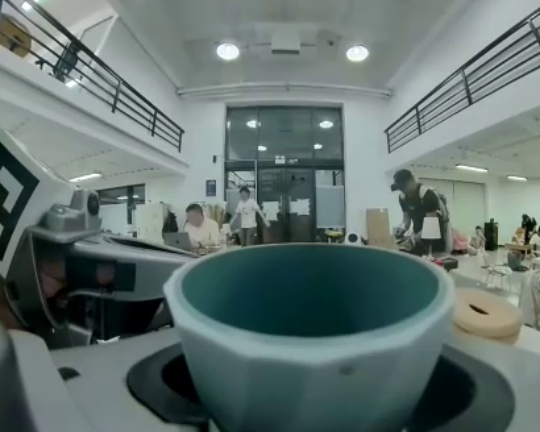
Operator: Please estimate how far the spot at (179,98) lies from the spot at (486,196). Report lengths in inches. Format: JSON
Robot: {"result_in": 406.7}
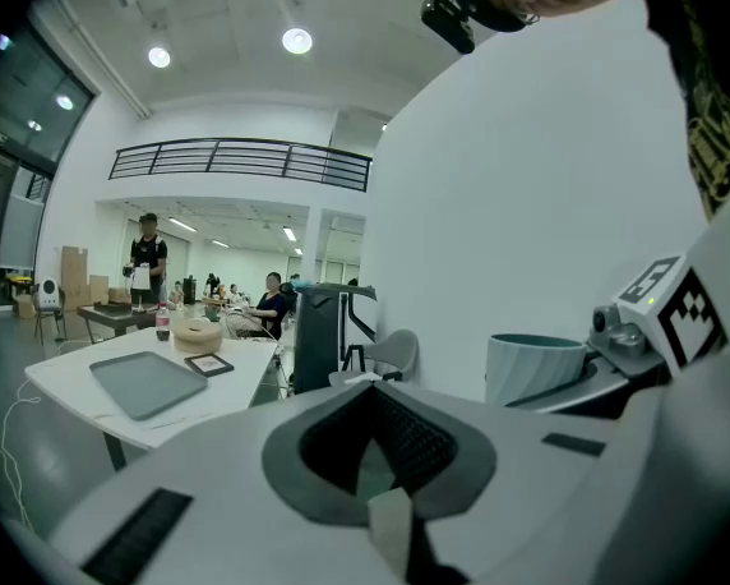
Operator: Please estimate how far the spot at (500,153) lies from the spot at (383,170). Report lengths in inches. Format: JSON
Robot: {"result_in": 85.7}
